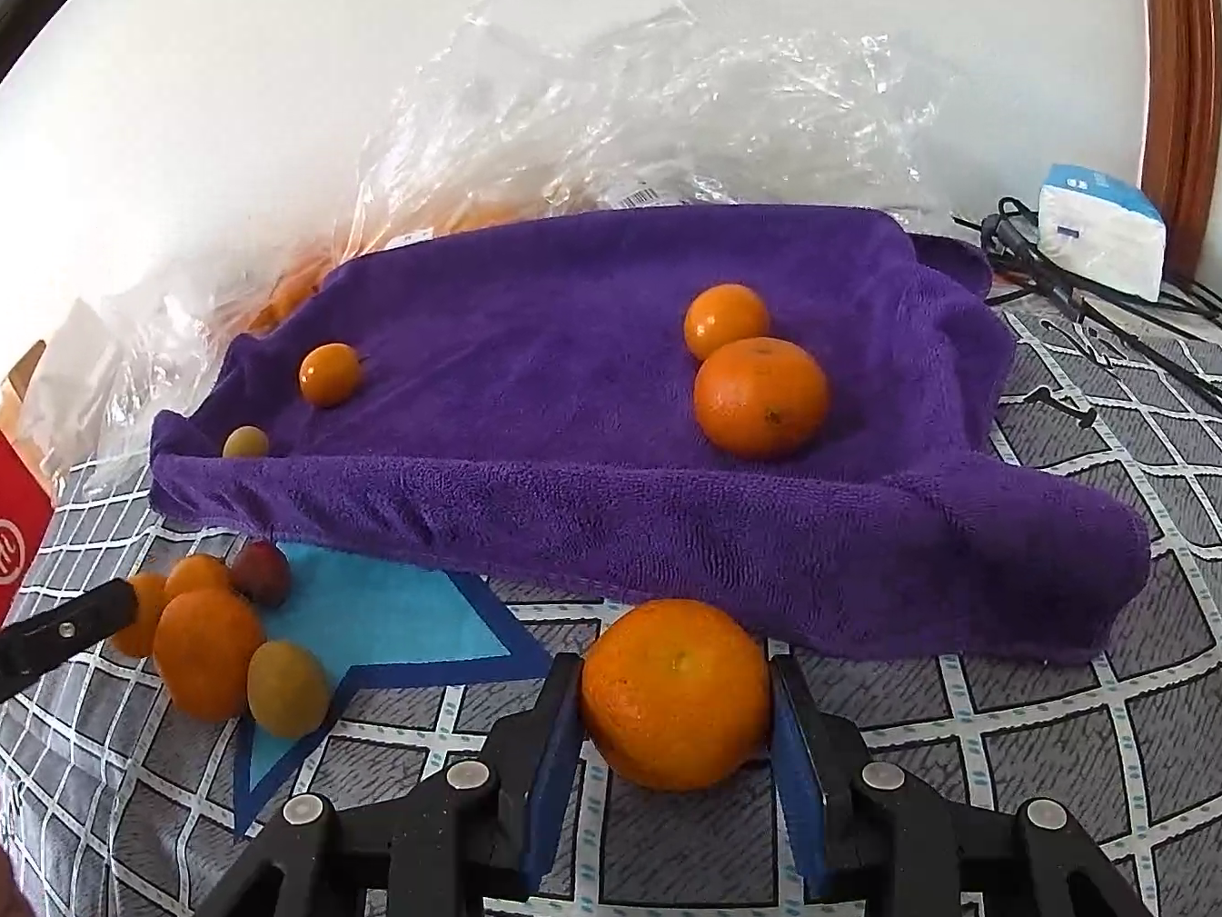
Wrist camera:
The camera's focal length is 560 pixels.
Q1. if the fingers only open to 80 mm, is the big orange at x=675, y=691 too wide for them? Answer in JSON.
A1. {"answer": false}

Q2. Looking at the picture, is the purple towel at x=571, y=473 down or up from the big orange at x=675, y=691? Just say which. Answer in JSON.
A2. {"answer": "up"}

